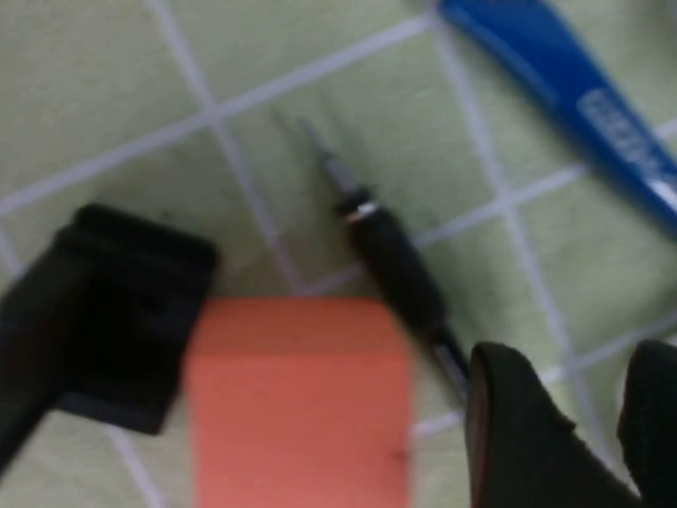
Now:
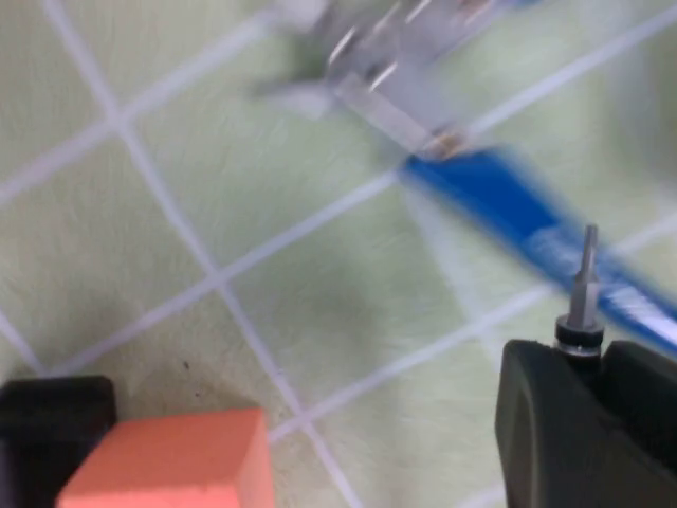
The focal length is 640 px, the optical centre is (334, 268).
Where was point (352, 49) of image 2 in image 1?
out of view
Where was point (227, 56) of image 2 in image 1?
out of view
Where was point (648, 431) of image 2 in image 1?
on the gripper
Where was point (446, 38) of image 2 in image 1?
out of view
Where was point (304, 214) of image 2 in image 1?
[322, 51]
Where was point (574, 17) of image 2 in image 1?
out of view
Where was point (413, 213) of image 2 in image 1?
[446, 64]
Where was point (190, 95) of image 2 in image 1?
out of view
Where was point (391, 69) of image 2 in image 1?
out of view
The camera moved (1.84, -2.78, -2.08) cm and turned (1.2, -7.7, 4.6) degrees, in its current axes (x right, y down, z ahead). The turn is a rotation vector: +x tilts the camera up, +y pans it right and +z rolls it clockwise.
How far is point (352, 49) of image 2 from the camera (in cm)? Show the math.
Match in image 1: out of view, so can't triangulate
Depth: about 13.7 cm
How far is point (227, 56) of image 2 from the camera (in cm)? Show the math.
Match in image 1: out of view, so can't triangulate
Depth: about 14.0 cm
